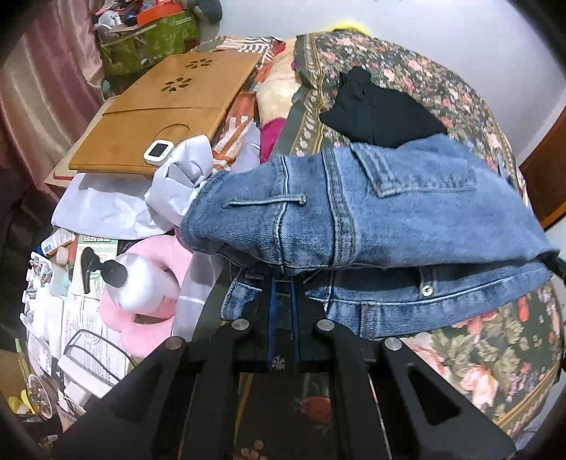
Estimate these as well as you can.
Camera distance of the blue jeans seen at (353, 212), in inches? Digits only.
4.8
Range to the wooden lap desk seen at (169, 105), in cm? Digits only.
34.7
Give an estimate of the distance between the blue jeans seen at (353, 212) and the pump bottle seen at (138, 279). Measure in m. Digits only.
0.217
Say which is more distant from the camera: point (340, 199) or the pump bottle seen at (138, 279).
pump bottle seen at (138, 279)
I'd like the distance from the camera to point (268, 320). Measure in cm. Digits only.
8.2
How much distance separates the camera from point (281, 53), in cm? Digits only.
53.1
